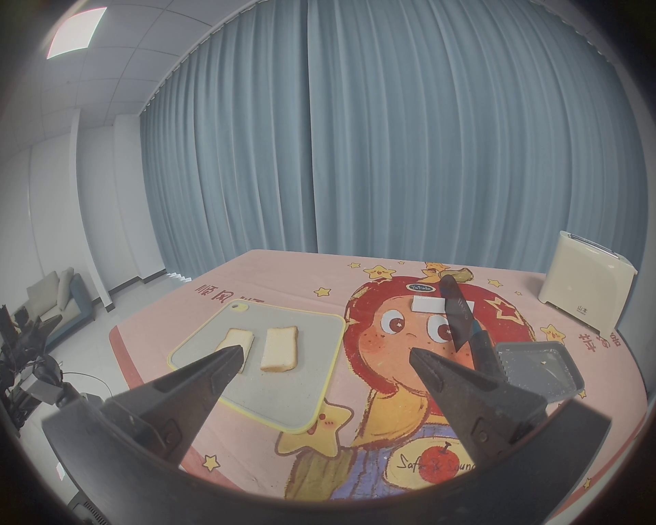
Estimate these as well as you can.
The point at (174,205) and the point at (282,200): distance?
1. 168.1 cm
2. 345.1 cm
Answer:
1
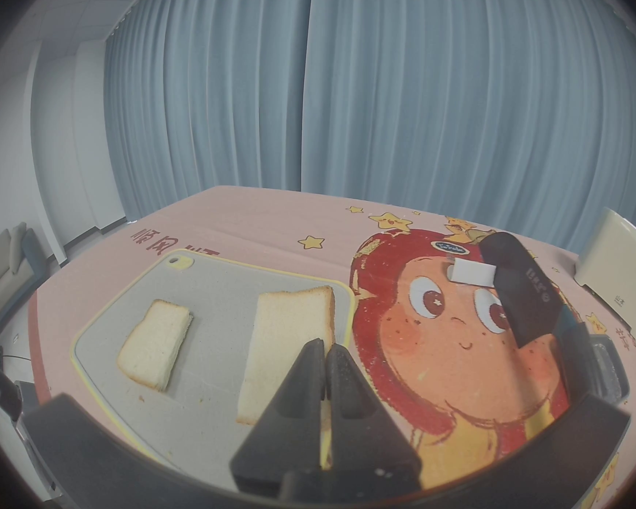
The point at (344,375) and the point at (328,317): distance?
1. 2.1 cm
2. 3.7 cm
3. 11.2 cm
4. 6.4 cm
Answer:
2
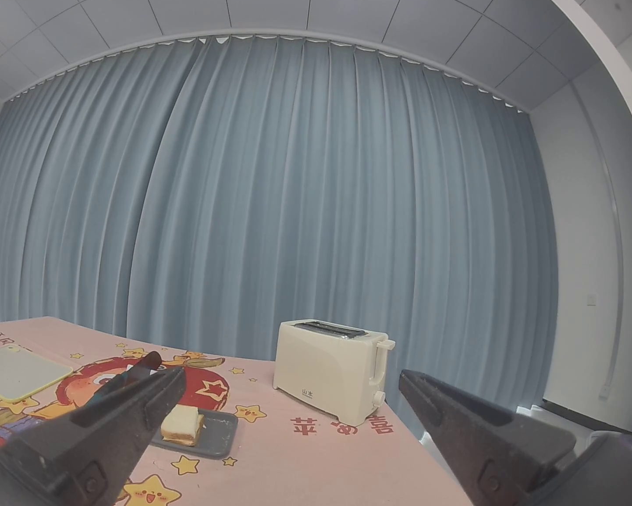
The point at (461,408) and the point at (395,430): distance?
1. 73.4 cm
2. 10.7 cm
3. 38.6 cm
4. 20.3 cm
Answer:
3
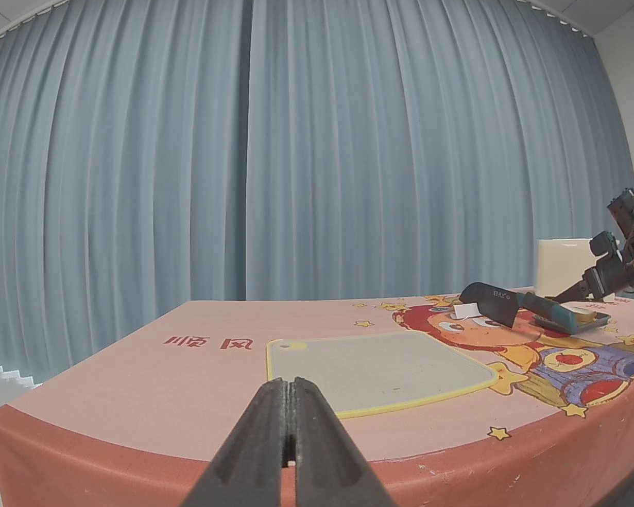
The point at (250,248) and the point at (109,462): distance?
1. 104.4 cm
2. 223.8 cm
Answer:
1
